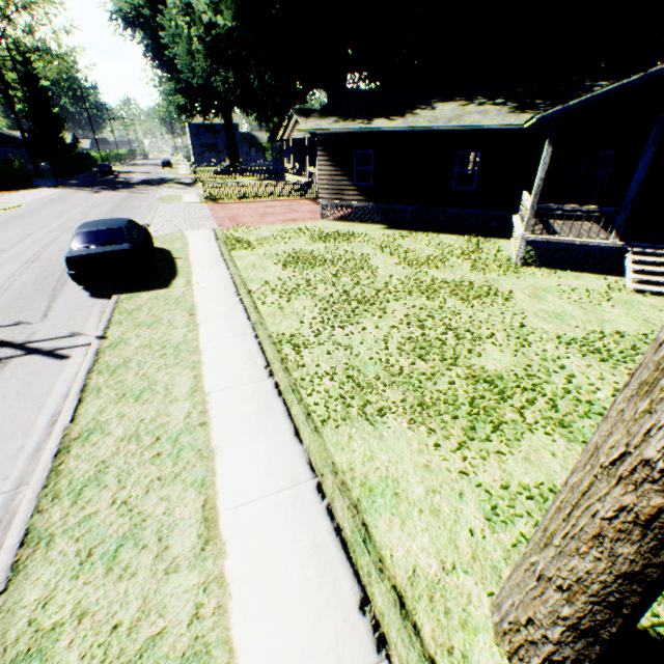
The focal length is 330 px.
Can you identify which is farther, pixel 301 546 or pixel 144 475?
pixel 144 475

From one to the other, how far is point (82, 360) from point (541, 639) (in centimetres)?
791

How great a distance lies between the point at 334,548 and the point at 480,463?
227cm

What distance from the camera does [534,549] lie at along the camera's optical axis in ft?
7.85

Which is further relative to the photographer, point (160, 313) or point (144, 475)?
point (160, 313)

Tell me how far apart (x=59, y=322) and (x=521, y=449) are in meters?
10.1

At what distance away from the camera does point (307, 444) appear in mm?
4586

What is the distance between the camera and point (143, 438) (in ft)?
15.4

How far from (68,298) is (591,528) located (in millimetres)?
11769

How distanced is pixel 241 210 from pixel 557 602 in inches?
940

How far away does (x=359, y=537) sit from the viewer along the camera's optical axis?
349 centimetres

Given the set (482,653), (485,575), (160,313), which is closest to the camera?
(482,653)

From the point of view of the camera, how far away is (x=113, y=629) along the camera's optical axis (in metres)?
2.83

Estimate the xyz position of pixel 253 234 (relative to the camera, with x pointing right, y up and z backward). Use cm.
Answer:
(-379, 469, -1606)

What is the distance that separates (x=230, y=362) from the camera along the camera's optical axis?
6.36 m

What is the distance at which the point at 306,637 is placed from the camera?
110 inches

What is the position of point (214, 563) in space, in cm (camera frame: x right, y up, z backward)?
(-116, -229, -328)

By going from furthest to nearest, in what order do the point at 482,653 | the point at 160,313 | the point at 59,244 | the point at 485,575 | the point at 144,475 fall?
the point at 59,244
the point at 160,313
the point at 144,475
the point at 485,575
the point at 482,653

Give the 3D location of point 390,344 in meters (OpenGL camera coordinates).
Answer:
(1.25, -0.28, -7.11)

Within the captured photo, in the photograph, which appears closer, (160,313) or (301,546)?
(301,546)

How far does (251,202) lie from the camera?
2541 cm

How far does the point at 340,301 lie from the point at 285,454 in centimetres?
537

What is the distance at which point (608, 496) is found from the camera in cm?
180
